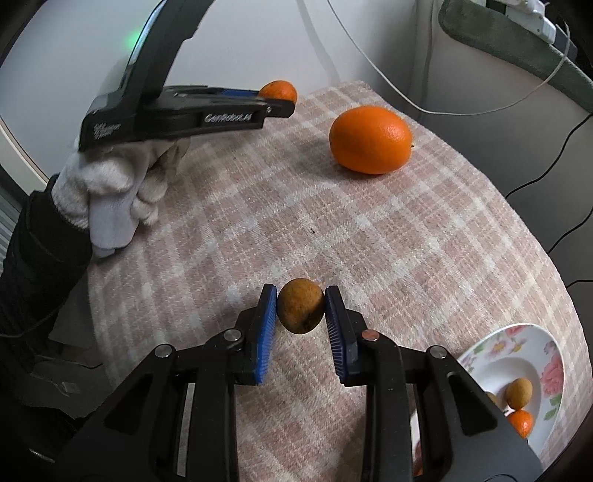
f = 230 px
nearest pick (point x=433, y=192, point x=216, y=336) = Point x=216, y=336
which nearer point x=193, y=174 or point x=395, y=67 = Point x=193, y=174
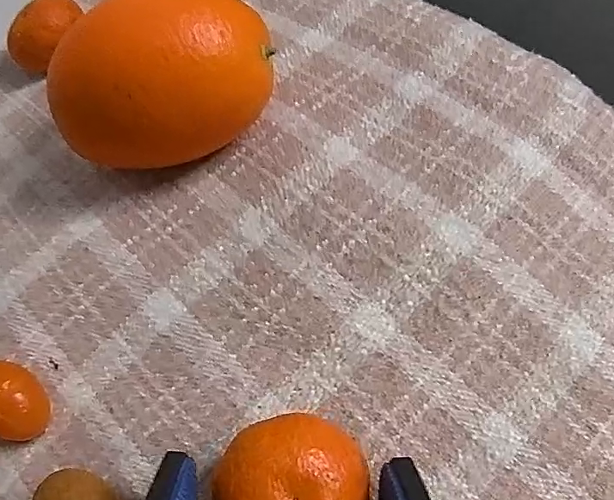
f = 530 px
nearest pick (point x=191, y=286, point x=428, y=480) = Point x=428, y=480
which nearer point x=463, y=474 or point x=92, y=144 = Point x=463, y=474
